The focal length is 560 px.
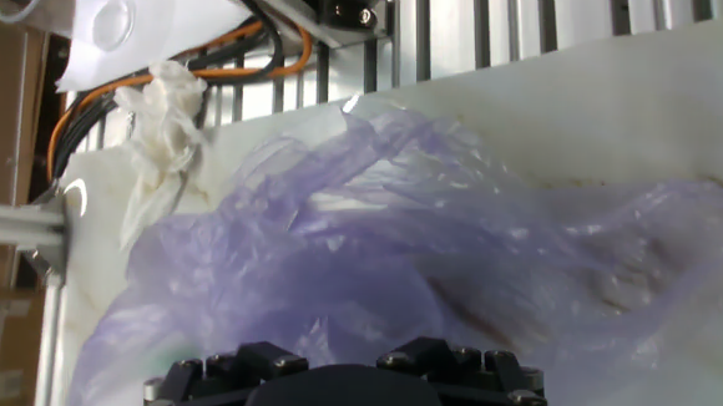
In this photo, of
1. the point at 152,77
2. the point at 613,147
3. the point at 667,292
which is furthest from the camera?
the point at 152,77

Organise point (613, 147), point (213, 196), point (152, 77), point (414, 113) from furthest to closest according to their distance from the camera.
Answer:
point (152, 77), point (213, 196), point (414, 113), point (613, 147)

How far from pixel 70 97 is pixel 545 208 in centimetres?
39.7

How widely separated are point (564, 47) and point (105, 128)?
343mm

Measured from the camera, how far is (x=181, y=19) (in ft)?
1.433

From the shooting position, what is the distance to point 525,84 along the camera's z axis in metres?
0.323

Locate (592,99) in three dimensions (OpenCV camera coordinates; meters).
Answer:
(0.125, -0.056, 0.306)

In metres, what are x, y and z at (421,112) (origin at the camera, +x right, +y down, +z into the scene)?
(0.037, -0.055, 0.345)

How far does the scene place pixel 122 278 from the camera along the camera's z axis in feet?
1.370

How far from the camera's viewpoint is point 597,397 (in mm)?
283

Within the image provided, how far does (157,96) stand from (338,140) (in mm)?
162

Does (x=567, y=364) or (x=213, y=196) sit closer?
(x=567, y=364)

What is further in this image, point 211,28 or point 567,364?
point 211,28

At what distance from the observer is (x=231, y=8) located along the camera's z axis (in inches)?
16.32

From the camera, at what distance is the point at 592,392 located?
0.929 ft

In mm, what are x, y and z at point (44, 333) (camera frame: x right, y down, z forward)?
(-252, 103, 447)

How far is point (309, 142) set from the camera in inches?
14.46

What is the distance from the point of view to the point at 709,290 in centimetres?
27.0

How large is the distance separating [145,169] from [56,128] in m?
0.122

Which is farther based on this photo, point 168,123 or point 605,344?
point 168,123

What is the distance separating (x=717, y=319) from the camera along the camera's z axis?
0.268 meters

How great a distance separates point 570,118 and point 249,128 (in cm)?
21.3

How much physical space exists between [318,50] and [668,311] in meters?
0.261
